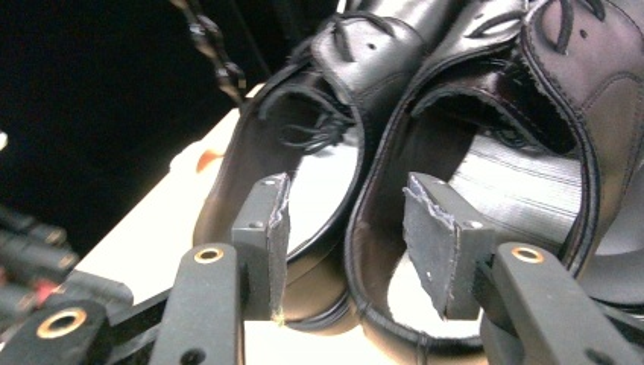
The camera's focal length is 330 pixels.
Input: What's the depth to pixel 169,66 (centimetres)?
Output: 103.5 centimetres
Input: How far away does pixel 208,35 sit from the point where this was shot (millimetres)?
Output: 186 millimetres
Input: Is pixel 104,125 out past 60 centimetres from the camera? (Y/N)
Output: Y
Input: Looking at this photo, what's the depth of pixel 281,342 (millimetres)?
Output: 298 millimetres
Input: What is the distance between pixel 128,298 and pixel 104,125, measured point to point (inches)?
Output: 36.0 inches
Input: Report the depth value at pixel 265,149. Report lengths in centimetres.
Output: 20.1 centimetres
